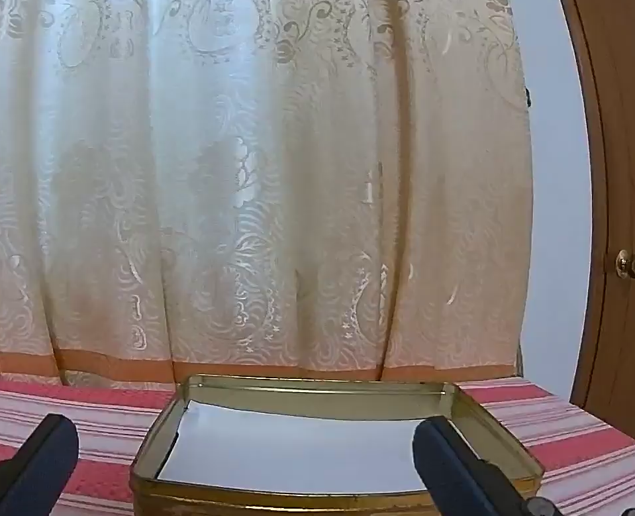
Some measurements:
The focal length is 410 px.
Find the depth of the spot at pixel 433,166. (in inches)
19.3 in

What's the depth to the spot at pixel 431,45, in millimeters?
471 mm

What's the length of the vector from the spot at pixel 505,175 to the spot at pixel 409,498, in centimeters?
45.8 cm

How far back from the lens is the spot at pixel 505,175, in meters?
0.524 m

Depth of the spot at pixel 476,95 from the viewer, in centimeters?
50.0 cm

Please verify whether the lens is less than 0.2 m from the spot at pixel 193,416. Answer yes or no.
no

